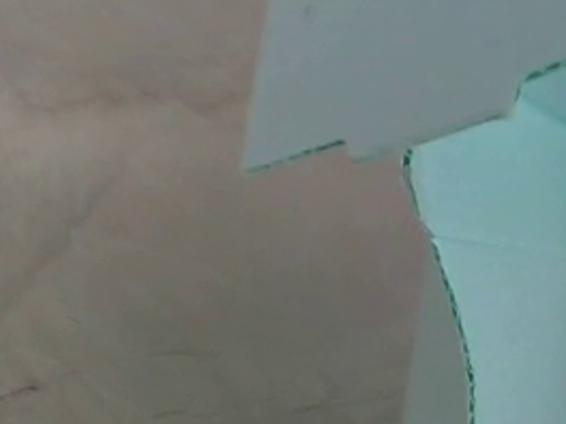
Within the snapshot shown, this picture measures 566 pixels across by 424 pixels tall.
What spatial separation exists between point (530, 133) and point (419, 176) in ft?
0.214

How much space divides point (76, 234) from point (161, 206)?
3.4 centimetres

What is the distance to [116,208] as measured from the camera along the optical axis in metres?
0.243

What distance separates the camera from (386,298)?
314 millimetres

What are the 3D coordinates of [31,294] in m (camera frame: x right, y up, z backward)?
(-0.065, -0.021, -0.211)

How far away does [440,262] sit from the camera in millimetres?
163

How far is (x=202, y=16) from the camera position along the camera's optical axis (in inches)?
12.03

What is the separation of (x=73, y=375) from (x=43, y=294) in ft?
0.074

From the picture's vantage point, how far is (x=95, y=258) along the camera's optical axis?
230mm

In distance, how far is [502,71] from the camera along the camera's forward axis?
103 millimetres

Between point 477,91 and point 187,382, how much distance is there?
0.505ft

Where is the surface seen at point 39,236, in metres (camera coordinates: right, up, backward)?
(-0.065, -0.007, -0.220)

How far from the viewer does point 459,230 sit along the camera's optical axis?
0.566 feet

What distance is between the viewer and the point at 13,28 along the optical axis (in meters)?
0.242

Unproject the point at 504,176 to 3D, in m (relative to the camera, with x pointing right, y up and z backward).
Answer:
(0.049, 0.008, -0.197)

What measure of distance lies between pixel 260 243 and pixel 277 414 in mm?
57

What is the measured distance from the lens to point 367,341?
0.973 feet
